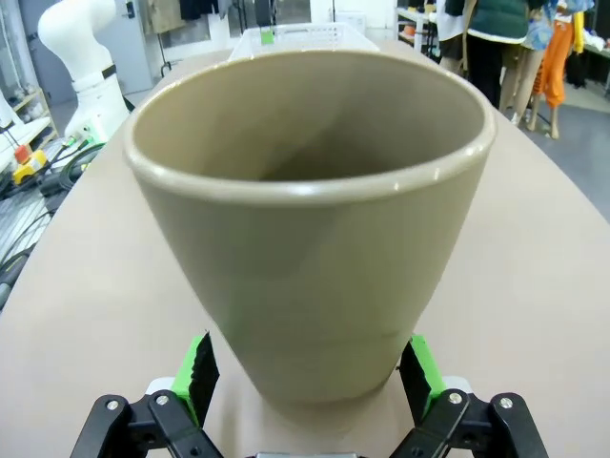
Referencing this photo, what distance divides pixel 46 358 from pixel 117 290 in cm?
8.1

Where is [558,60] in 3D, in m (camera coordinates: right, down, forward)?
(1.769, -1.274, 1.729)

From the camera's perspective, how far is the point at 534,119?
7.098 feet

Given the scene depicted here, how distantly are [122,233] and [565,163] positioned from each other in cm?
257.5

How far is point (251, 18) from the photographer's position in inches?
126.20

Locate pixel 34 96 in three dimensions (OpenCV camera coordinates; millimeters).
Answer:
(-2455, -1300, 2209)

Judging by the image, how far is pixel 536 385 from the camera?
0.546 ft

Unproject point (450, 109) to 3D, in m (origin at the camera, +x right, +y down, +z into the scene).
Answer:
(0.038, -0.035, 0.082)

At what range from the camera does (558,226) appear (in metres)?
0.263

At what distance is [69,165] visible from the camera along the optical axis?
622 millimetres

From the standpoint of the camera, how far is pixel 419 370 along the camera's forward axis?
0.358 feet

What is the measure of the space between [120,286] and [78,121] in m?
0.674

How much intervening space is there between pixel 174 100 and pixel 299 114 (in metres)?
0.042

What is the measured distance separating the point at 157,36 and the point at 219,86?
4042mm

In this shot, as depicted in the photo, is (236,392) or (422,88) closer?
(422,88)

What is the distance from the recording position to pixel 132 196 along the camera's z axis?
0.327 metres

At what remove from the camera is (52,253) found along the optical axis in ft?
0.893

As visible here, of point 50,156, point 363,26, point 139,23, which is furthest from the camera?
point 363,26

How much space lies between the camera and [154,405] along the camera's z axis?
87 mm

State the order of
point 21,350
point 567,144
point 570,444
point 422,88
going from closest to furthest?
point 422,88, point 570,444, point 21,350, point 567,144

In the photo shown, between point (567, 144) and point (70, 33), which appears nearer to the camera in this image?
point (70, 33)

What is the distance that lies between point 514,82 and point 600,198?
0.922 metres
